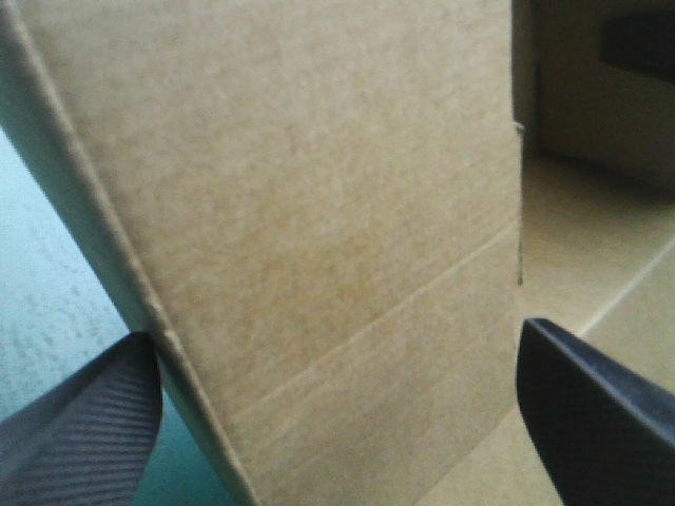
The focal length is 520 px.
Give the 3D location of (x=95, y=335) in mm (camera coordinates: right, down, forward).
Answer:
(-160, 73, 353)

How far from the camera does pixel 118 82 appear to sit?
0.252 ft

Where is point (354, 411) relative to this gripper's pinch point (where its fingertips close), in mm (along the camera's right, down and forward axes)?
(4, 16, 15)

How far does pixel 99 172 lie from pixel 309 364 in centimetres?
6.4

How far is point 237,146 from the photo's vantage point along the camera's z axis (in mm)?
91

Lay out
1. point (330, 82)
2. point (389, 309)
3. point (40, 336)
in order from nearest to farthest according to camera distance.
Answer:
point (330, 82), point (389, 309), point (40, 336)

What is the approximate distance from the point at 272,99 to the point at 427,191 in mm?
48

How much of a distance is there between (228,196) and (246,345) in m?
0.032

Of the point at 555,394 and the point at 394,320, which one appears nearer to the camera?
the point at 555,394

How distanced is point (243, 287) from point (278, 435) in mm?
42

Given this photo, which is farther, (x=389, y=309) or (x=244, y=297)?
(x=389, y=309)

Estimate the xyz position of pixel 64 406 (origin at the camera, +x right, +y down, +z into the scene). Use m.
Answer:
(-0.043, 0.029, 0.085)

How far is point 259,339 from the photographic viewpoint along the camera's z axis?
10.8 centimetres

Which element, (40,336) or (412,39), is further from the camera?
(40,336)

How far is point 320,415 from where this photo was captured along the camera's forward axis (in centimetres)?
12.7

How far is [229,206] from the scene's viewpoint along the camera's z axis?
3.68 inches

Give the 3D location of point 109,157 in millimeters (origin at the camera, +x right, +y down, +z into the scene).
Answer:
(-34, -11, 79)

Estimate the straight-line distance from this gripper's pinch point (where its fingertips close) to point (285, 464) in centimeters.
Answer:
2.9

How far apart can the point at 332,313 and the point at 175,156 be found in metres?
0.052

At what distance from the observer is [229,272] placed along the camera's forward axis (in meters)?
0.098

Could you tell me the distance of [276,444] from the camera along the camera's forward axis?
0.122 metres

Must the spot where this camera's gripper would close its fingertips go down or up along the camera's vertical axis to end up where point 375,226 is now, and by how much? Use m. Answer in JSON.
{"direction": "up", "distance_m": 0.032}

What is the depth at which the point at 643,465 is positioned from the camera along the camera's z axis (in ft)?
0.247

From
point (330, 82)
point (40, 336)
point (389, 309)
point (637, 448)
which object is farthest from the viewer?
point (40, 336)

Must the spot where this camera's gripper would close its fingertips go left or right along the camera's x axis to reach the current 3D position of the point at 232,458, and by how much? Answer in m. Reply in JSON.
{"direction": "left", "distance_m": 0.024}

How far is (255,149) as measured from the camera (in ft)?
0.305

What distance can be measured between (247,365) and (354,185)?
0.143 feet
